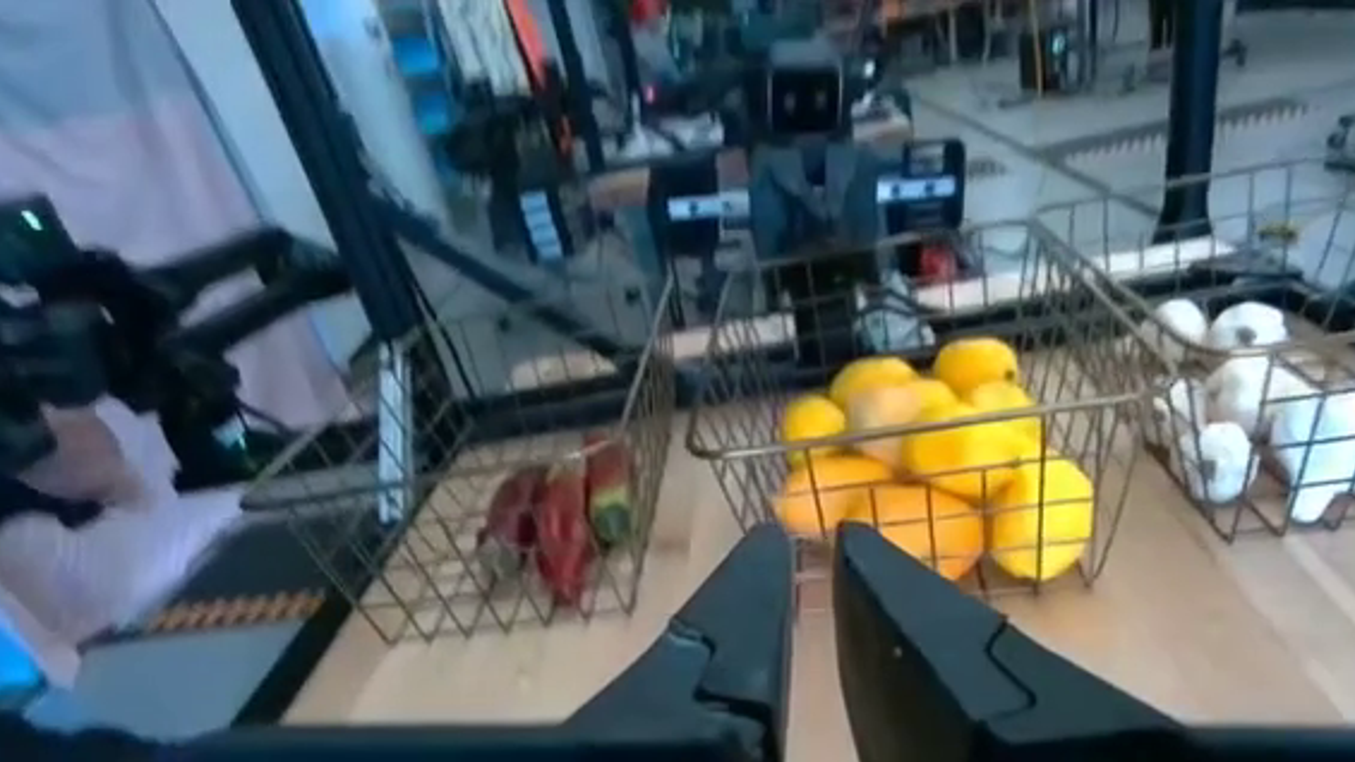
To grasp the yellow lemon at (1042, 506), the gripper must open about 1.9 inches.
